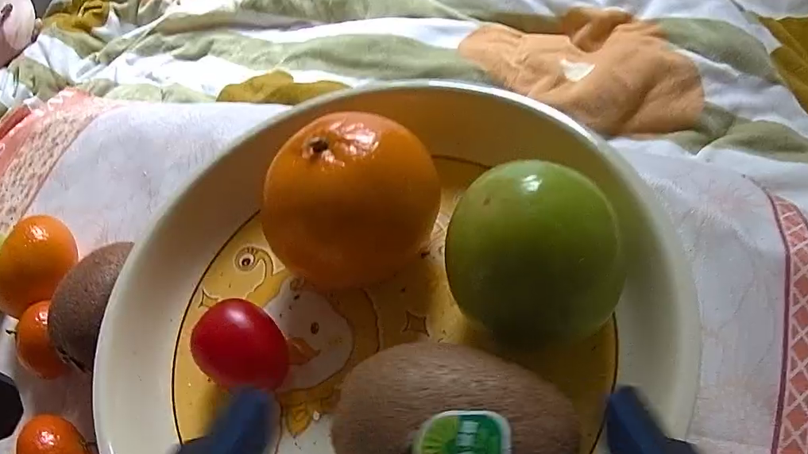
Pulling the red tomato seen at [235, 342] toward the side edge of the photo it's closest to: left or right?
[A] left
[B] right
=> A
To close the gap between the red tomato seen at [235, 342] and the green apple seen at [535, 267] by moving only the red tomato seen at [235, 342], which way should the arm slide it in the image, right or left?
[A] left
[B] right
=> B
Which direction, right or left as seen in the image, should the brown fuzzy kiwi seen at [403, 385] be nudged to get it farther from the green apple?
[A] left
[B] right
=> A
